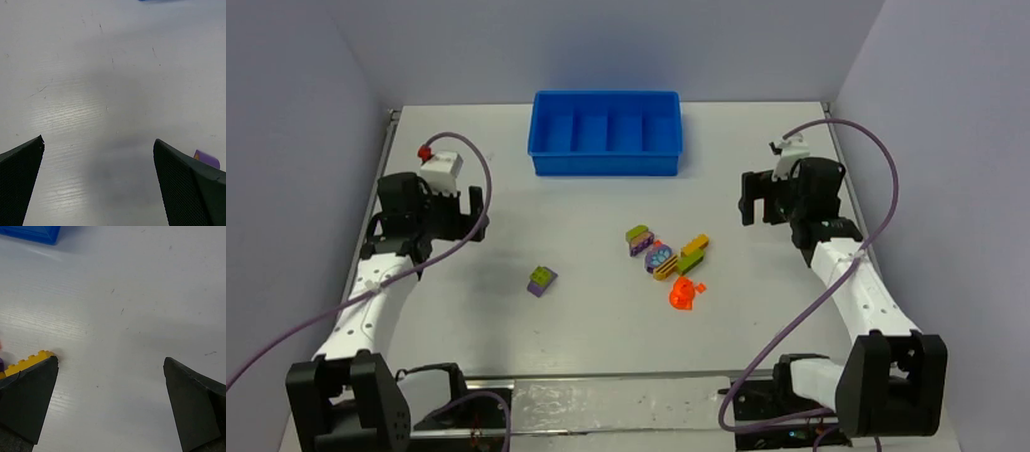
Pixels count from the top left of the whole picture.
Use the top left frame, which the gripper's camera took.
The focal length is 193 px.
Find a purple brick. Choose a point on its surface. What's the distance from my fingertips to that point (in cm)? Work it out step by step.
Where the fingertips would meet: at (97, 141), depth ≈ 14.9 cm
Purple brick: at (207, 159), depth ≈ 28.0 cm
Ahead = object depth - fingertip depth = 28.0 - 14.9 = 13.1 cm
Right of the fingertips ≈ 15.7 cm
Down from the fingertips ≈ 4.1 cm
Total distance = √(ahead² + right² + down²) = √(13.1² + 15.7² + 4.1²) = 20.9 cm
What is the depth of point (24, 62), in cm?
27.8
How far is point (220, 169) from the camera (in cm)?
28.1
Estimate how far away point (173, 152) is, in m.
0.111
